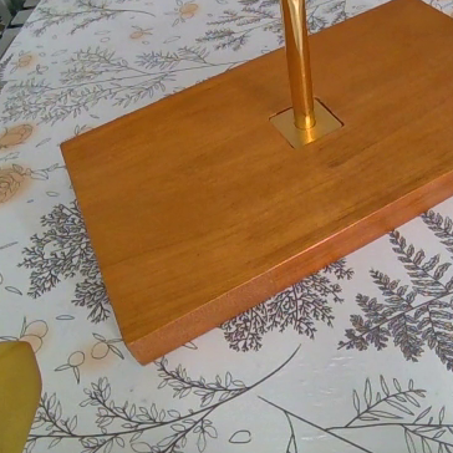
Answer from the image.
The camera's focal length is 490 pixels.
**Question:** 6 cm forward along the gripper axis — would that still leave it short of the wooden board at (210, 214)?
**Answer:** yes

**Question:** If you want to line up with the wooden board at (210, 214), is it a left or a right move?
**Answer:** left

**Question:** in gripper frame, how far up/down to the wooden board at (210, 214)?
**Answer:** 2.4 cm down

